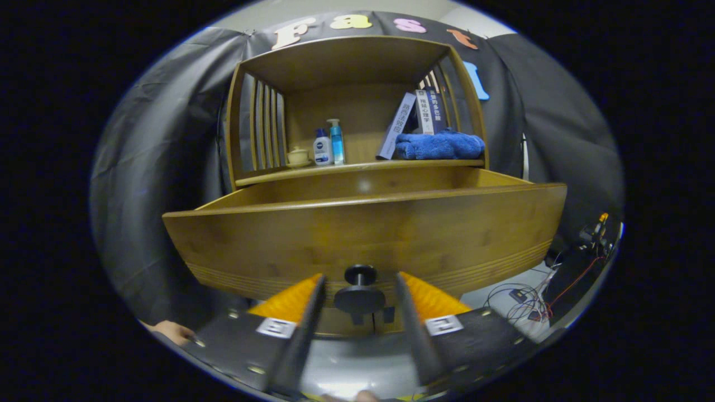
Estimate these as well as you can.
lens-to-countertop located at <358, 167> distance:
323 millimetres
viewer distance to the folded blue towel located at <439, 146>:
297 millimetres
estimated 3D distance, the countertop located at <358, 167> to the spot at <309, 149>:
369 millimetres
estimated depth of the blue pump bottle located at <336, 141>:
543 millimetres
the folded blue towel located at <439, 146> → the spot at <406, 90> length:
444 millimetres
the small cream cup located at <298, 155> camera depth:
536 millimetres
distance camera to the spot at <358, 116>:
574 millimetres
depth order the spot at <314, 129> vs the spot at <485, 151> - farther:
The spot at <314, 129>
